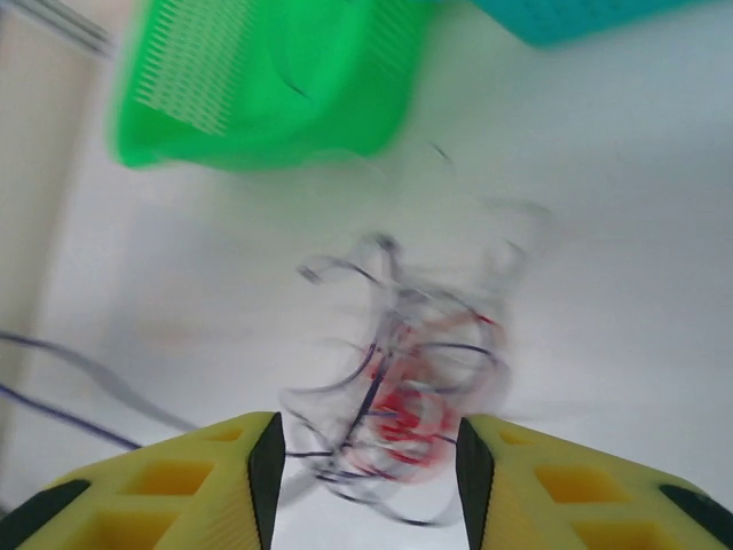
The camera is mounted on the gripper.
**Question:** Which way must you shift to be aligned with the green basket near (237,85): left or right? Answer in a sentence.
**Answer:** To center on the green basket near (237,85), the arm must translate left.

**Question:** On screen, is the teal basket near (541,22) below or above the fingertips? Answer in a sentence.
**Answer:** In the picture, the teal basket near (541,22) is above the fingertips.

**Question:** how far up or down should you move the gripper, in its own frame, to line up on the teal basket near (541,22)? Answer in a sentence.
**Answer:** For the arm to point straight at the teal basket near (541,22), its up/down shift in the end effector's frame is 8.5 centimeters up.

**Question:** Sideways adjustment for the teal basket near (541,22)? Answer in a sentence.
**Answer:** With respect to the gripper tips, the lateral displacement of the teal basket near (541,22) is 8.5 centimeters to the right.

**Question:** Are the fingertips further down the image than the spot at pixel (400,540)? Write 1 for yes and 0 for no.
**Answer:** 0.

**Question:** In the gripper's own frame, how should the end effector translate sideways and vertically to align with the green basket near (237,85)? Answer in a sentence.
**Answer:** The sideways and vertical offset from the gripper's axis to the green basket near (237,85) is 12.5 centimeters to the left and 4.2 centimeters up.

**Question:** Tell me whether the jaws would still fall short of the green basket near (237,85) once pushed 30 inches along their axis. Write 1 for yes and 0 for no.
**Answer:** 0

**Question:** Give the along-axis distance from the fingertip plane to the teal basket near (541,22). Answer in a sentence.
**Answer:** Counting only the direction the gripper points, the teal basket near (541,22) is ahead of the jaw tips by 18.8 centimeters.

